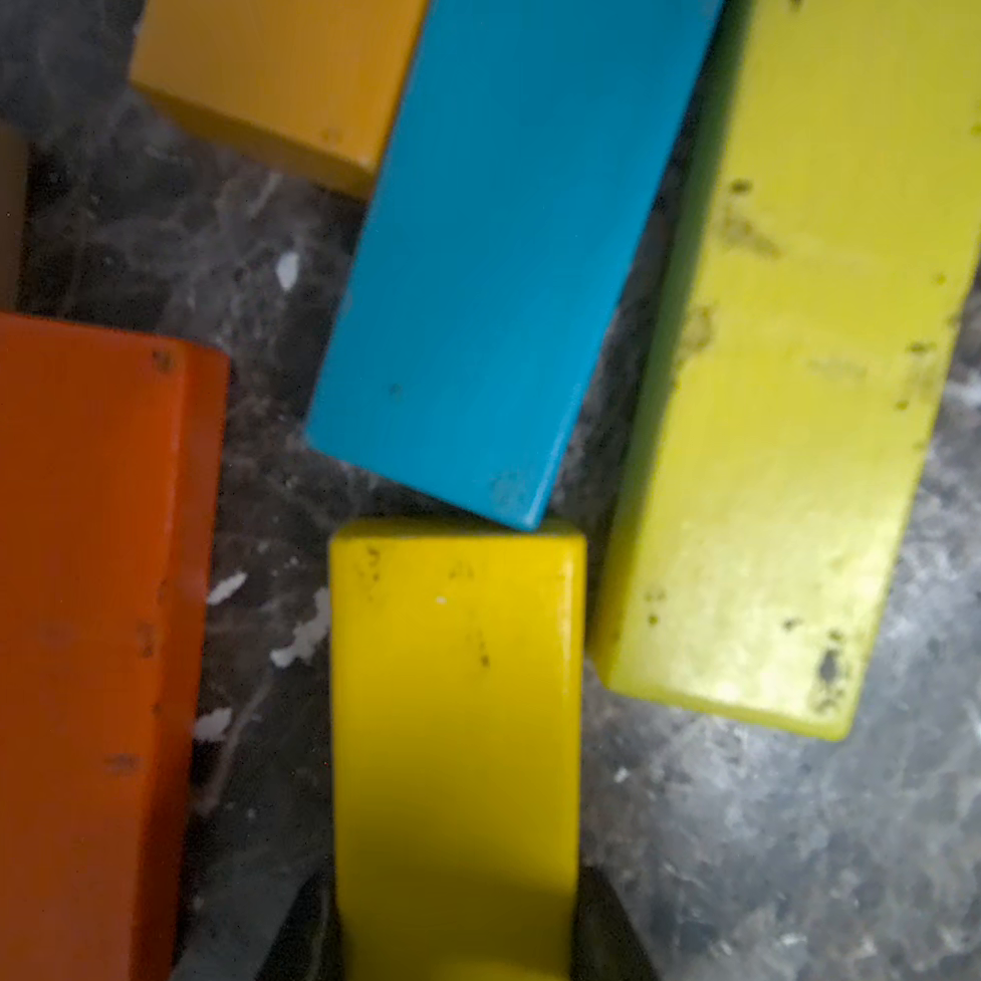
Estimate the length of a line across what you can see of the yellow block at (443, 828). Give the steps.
Real size: about 2.8 cm
Endpoints: (333, 828), (578, 828)
Apparent size = 578 - 333 = 245 px
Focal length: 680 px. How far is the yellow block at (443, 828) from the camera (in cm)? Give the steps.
Depth = focal length * real size / apparent size = 680 * 2.8 / 245 = 7.8 cm
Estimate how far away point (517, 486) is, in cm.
7.8
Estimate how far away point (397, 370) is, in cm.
7.7
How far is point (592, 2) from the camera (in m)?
0.072
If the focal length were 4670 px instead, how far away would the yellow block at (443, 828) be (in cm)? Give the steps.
Depth = focal length * real size / apparent size = 4670 * 2.8 / 245 = 53.4 cm
